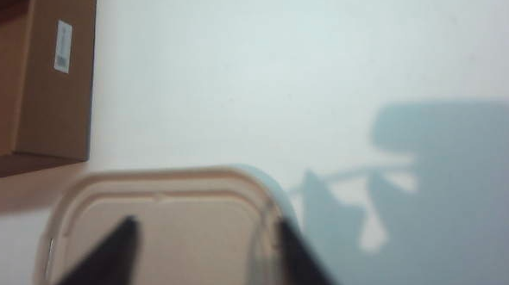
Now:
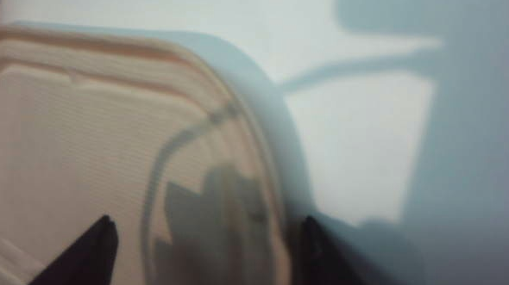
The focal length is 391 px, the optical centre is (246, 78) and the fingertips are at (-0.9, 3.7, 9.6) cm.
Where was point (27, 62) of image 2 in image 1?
[118, 193]
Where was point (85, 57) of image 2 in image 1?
[170, 183]
